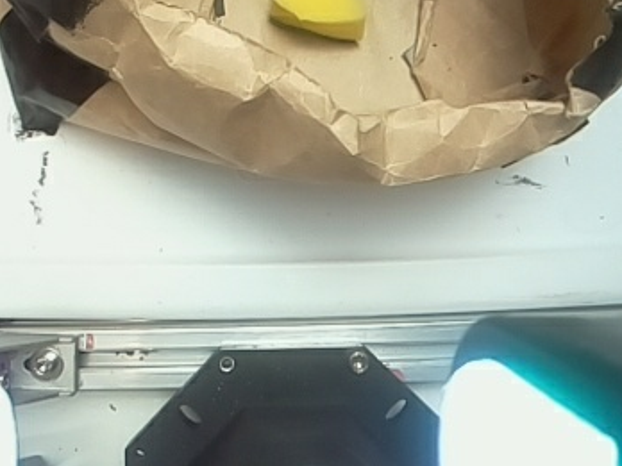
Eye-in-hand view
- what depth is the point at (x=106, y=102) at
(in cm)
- 23.2 cm
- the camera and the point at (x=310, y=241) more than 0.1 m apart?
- yes
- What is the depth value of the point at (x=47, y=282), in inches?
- 10.8 in
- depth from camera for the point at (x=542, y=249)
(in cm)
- 30.9 cm
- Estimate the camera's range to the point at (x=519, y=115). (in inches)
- 7.6 in
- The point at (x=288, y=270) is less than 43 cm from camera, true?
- yes
